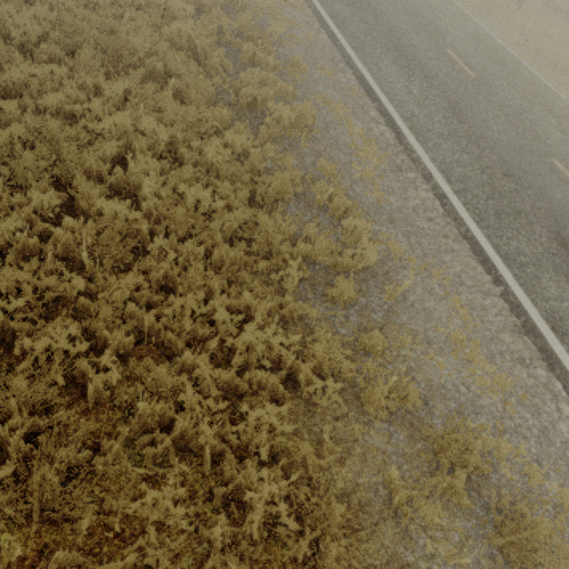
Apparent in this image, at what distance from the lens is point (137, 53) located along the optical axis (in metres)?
8.71

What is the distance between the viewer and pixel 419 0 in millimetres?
16326

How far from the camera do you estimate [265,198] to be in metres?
7.37

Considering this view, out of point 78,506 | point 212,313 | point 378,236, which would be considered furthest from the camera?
point 378,236

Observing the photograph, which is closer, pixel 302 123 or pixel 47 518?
pixel 47 518

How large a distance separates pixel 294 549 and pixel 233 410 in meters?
1.43

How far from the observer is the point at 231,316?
5.89m

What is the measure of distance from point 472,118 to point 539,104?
3487 mm

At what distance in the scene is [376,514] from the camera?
5.32m

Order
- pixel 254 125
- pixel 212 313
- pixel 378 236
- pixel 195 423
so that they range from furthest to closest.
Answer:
1. pixel 254 125
2. pixel 378 236
3. pixel 212 313
4. pixel 195 423

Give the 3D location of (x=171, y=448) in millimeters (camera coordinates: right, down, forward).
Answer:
(-1029, 1439, 4979)

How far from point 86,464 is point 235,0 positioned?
36.3 ft

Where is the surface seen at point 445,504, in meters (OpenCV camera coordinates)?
(1.61, 2.13, 5.56)

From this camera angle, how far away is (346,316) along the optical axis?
6679 mm

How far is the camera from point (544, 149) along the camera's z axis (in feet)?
37.0

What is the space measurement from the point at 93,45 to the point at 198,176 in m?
3.52

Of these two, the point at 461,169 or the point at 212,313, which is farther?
the point at 461,169

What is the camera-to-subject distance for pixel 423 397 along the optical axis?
20.6 ft

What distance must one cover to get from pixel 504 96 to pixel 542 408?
9.14 metres

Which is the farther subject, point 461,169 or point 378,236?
point 461,169

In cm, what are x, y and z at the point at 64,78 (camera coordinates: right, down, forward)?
(-356, -334, 780)

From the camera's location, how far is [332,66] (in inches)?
446

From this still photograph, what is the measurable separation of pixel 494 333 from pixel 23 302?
234 inches
